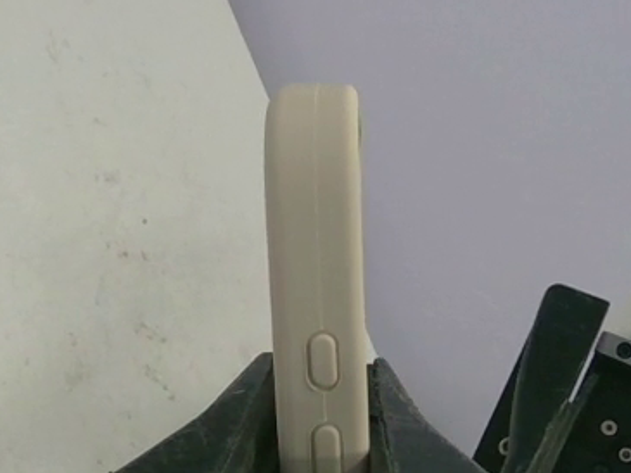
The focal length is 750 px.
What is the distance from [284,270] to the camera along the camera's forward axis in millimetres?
96

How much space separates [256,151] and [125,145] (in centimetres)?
21.3

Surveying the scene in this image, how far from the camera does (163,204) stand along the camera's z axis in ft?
1.786

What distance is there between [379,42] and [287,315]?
2.526 feet

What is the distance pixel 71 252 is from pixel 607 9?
583 mm

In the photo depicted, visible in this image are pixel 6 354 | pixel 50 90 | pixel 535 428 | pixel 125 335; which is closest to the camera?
pixel 535 428

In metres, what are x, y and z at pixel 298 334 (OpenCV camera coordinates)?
(-0.002, 0.013, 0.096)

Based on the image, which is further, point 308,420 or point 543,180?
point 543,180

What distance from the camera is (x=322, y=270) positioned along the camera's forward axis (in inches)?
3.78

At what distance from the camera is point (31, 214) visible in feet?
1.381

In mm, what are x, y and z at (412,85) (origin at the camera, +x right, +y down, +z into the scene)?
(106, -163, 818)

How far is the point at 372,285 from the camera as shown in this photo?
0.841m

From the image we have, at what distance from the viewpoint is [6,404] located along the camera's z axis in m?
0.351

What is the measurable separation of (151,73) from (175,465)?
0.553 meters

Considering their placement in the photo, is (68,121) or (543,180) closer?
(68,121)

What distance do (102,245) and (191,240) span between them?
0.099 m

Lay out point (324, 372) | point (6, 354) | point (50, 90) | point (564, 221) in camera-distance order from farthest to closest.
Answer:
1. point (564, 221)
2. point (50, 90)
3. point (6, 354)
4. point (324, 372)

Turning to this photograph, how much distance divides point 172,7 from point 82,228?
31.3 centimetres

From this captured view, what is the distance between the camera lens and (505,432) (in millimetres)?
250

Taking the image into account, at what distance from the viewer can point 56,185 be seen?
0.449 meters

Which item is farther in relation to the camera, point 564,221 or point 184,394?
point 564,221

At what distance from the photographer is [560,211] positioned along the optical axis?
769 mm

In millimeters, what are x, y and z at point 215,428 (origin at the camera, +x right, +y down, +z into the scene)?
(-14, 27, 102)
